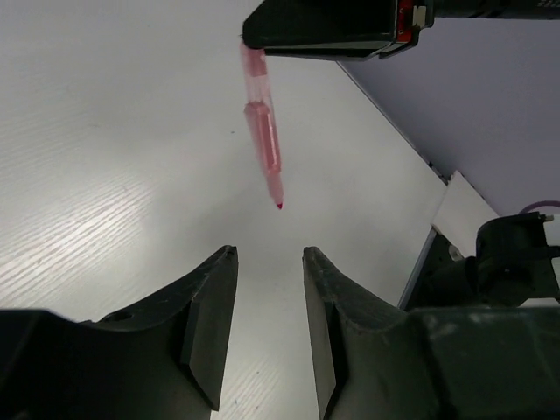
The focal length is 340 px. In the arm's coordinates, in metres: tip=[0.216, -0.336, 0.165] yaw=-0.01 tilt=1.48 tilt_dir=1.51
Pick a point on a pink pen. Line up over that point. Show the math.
Pink pen: at (259, 111)
Going straight down, the gripper lands at: (174, 332)
Error right in the image ≈ -0.003 m
Error up in the image ≈ 0.099 m
Image right, in the arm's axes = (cos(yaw), sin(yaw)) = (cos(-0.01), sin(-0.01)) = (1.000, -0.010)
Image up, in the arm's axes = (-sin(yaw), cos(yaw)) = (0.010, 1.000)
Move = error right × image right + error up × image up = -0.003 × (1.000, -0.010) + 0.099 × (0.010, 1.000) = (-0.002, 0.099) m
New position = tip + move = (0.216, -0.336) + (-0.002, 0.099) = (0.214, -0.237) m
Distance to move = √((-0.002)² + 0.099²) = 0.099 m
Lined up before moving (within 0.02 m)? 0.099 ≥ 0.02, so no
